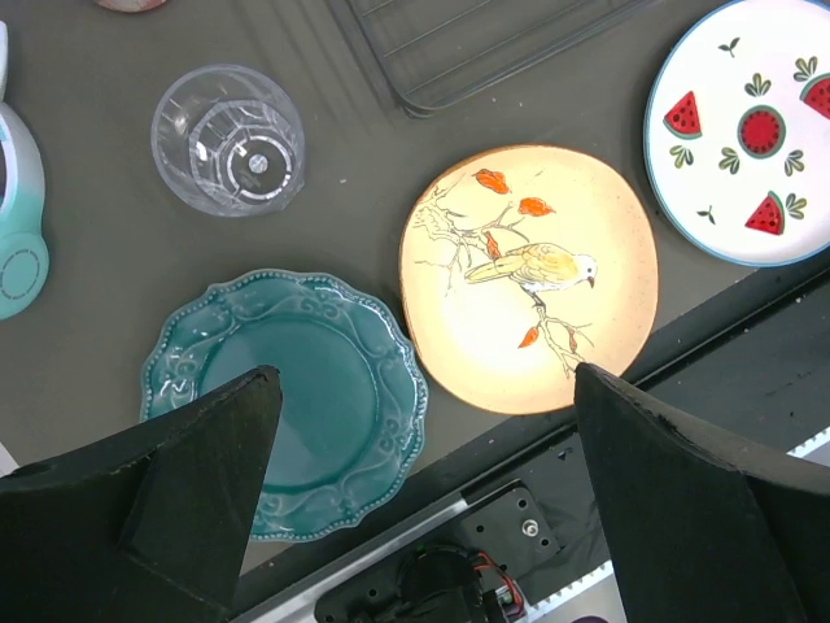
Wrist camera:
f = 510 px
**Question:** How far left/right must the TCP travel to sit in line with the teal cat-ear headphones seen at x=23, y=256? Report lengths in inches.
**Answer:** About 10.1 in left, I think.

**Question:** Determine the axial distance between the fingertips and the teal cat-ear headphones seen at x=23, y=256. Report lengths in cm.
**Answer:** 14.9 cm or so.

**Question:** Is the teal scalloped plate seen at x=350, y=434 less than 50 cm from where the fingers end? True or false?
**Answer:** true

